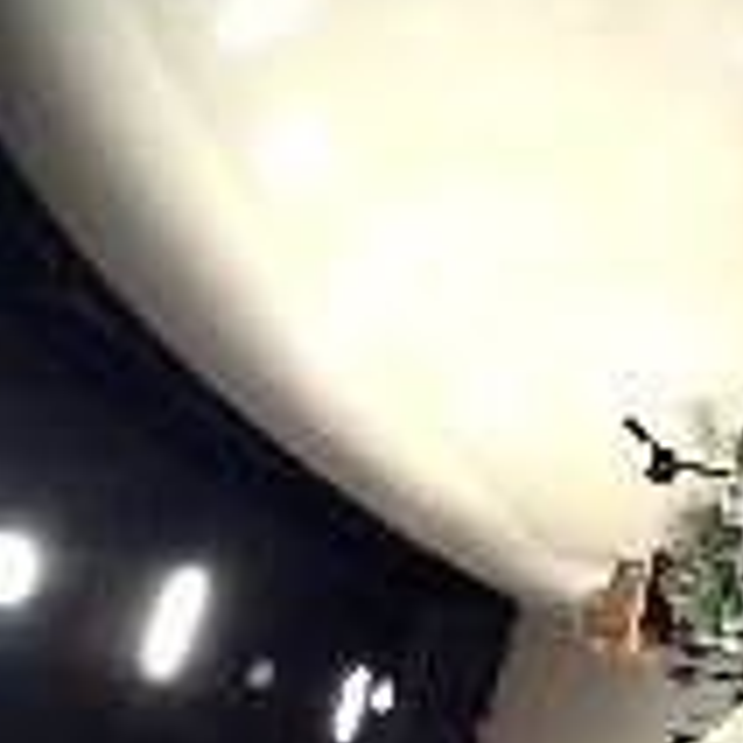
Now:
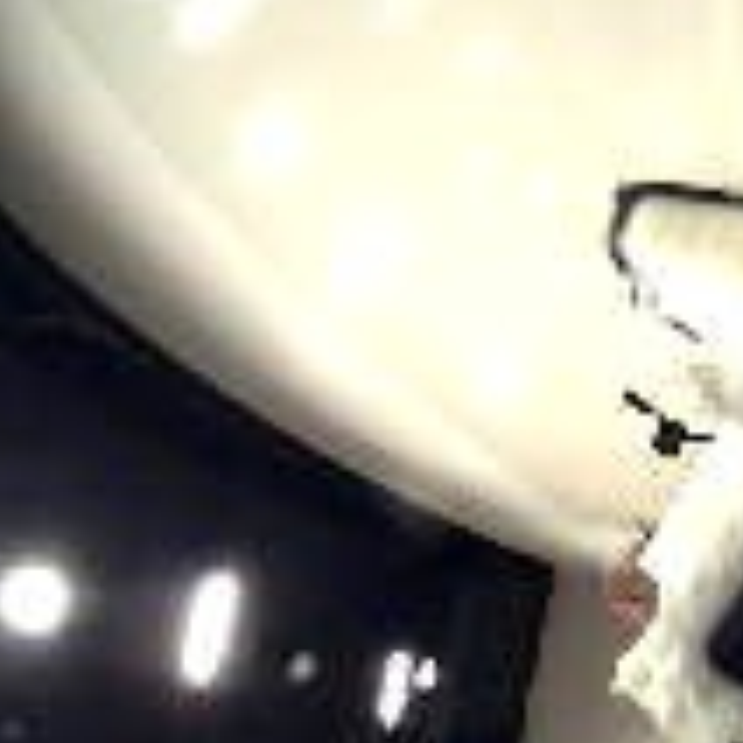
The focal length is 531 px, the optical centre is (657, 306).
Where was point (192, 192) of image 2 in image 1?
[234, 190]
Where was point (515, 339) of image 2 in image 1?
[528, 362]
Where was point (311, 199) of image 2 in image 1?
[357, 212]
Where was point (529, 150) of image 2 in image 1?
[574, 192]
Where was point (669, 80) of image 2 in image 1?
[706, 146]
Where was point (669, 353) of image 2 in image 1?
[671, 386]
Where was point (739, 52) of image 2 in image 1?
out of view
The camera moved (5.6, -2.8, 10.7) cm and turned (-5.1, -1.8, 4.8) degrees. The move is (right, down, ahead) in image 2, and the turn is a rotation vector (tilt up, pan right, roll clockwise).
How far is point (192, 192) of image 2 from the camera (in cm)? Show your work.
Same point in image 1: (234, 190)
Lens distortion: too large to triangulate
Depth ≈ 96.6 cm
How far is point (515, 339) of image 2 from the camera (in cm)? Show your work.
Same point in image 1: (528, 362)
Lens distortion: small
Corrected for the turn = (528, 362) rotated by (5.1, 1.8, -4.8) degrees = (549, 324)
Disparity in x = 549 - 515 = 34 px
Pixels from centre = 549 - 657 = -108 px
Depth = (focal length × move right - pixels from centre × move ahead) / disparity = (531 × 5.6 - (-108) × 10.7) / 34 = (2973.6 - (-1155.6)) / 34 = 4129.2 / 34 = 121.4 cm
